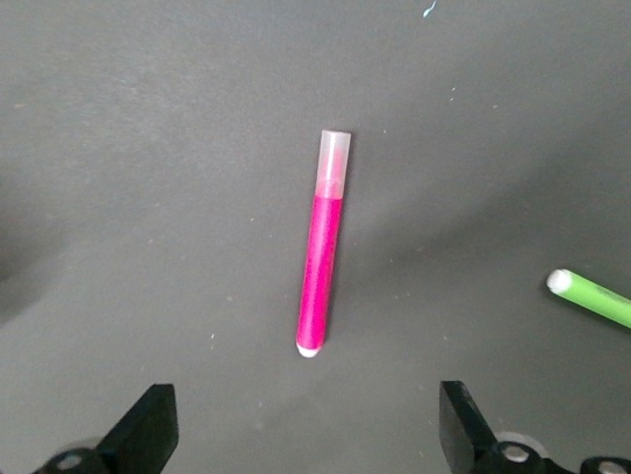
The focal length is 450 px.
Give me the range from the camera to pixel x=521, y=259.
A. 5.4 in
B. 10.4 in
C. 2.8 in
B. 10.4 in
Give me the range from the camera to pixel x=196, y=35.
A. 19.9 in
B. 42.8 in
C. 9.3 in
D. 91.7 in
C. 9.3 in
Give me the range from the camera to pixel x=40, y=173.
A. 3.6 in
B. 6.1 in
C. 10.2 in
C. 10.2 in
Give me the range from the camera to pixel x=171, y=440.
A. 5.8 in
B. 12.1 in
A. 5.8 in
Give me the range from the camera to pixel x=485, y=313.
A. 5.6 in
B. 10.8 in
B. 10.8 in
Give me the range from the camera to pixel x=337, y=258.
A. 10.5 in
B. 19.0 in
A. 10.5 in
